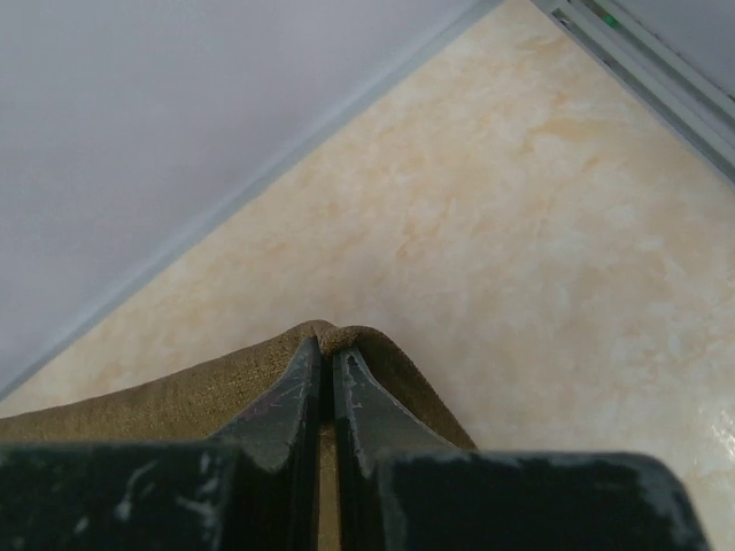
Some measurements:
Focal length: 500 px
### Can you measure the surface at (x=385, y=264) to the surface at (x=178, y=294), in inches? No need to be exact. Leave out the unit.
11

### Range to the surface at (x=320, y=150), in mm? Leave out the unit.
575

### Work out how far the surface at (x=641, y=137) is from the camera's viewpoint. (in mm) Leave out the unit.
424

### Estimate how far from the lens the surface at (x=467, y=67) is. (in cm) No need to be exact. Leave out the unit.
52

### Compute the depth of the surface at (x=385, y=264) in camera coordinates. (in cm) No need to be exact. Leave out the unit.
50

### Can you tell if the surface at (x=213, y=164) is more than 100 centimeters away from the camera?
no

